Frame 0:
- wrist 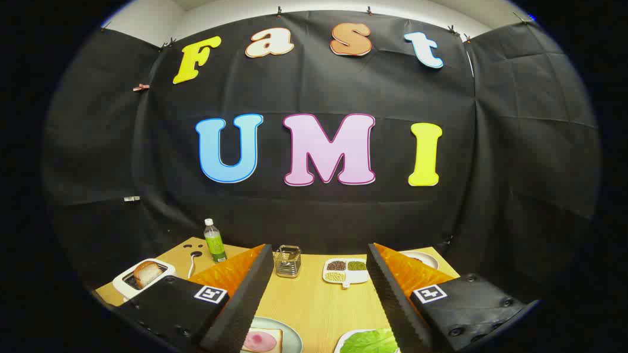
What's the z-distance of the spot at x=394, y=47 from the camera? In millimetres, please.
672

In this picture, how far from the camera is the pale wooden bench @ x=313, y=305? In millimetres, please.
438

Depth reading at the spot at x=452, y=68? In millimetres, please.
667

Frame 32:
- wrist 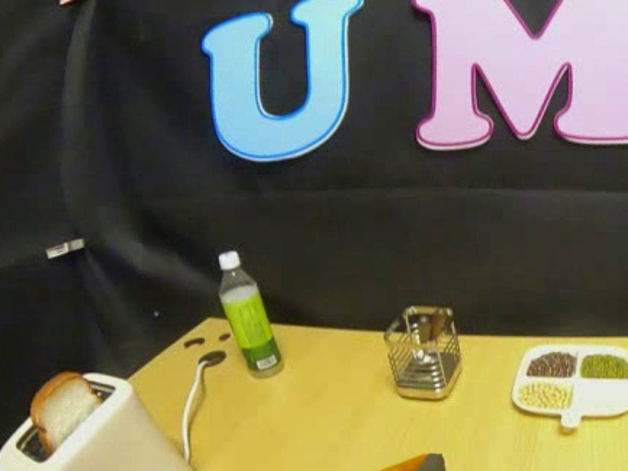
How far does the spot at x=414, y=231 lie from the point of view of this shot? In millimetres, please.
776

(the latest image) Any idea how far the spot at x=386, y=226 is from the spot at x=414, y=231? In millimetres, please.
49

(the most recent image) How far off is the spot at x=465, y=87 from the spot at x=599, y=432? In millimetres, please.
581

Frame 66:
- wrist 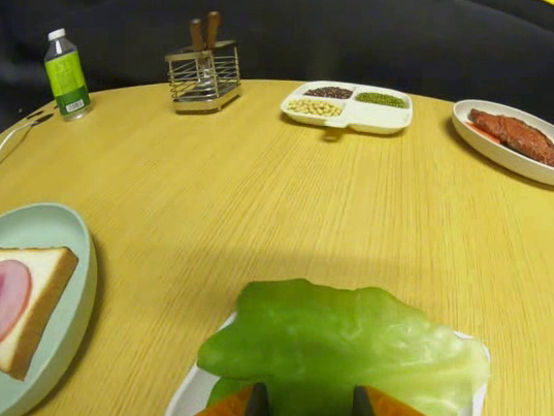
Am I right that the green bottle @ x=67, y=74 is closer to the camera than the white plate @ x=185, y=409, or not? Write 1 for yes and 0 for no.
0

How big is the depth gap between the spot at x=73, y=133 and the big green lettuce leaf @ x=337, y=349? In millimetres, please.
351

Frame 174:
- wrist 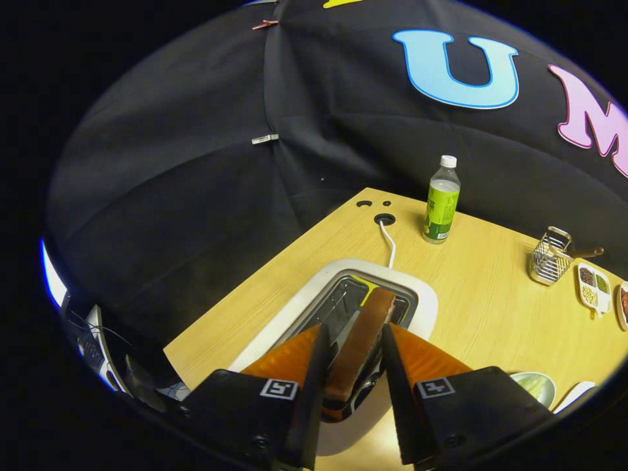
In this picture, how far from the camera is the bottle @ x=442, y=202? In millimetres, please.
360

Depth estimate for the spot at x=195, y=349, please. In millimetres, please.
302

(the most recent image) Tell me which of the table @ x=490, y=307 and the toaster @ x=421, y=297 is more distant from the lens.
table

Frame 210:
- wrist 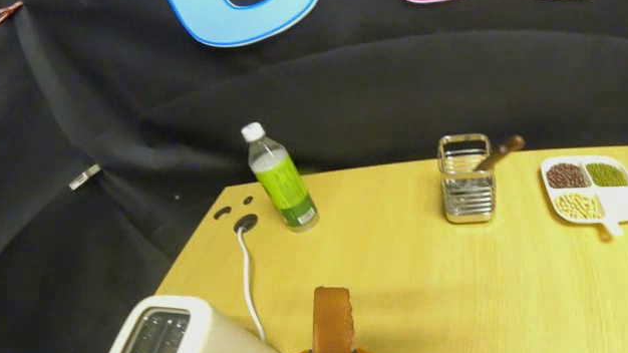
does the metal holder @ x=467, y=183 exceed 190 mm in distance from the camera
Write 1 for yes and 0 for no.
1

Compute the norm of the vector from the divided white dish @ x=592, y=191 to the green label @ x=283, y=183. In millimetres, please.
483

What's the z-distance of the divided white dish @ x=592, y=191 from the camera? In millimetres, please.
360

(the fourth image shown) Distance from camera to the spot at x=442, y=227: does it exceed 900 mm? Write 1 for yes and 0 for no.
0

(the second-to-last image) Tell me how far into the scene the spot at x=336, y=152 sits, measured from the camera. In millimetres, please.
679

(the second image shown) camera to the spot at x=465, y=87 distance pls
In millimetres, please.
668

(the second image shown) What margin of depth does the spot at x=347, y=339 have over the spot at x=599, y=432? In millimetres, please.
425

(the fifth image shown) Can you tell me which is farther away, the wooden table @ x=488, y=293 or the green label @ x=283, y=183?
green label

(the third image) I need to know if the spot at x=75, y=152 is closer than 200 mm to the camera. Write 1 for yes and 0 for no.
0

